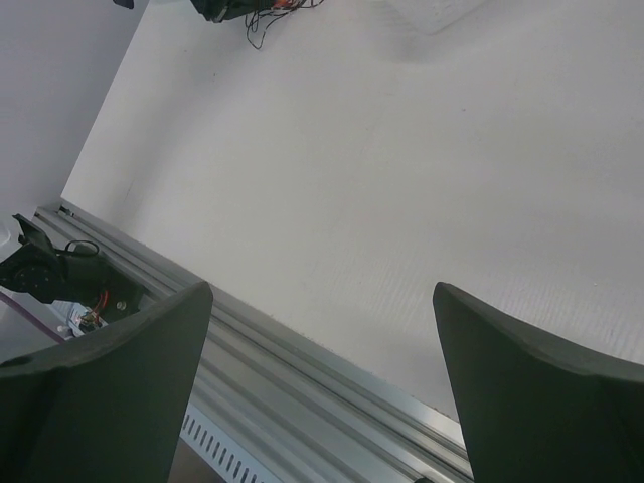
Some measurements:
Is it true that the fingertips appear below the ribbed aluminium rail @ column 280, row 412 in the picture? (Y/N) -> N
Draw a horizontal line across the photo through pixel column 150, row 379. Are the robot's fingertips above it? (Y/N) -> Y
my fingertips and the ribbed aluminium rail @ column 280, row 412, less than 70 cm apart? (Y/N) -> Y
